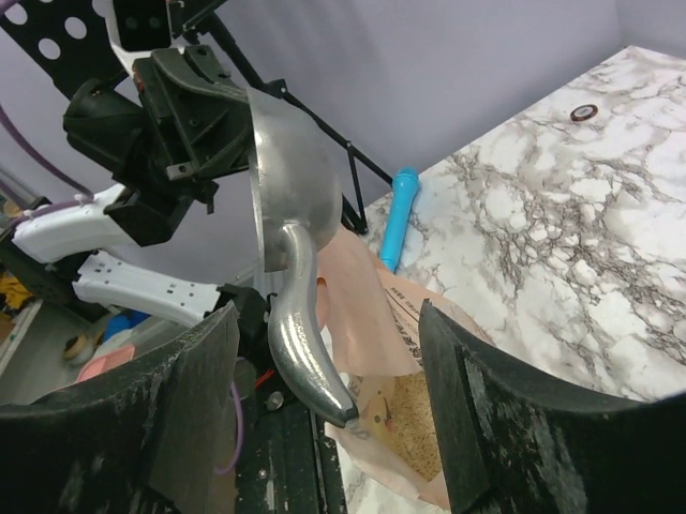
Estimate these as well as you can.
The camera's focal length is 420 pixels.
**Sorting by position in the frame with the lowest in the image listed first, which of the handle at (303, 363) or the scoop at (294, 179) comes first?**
the handle

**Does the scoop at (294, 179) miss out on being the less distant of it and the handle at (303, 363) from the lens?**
yes

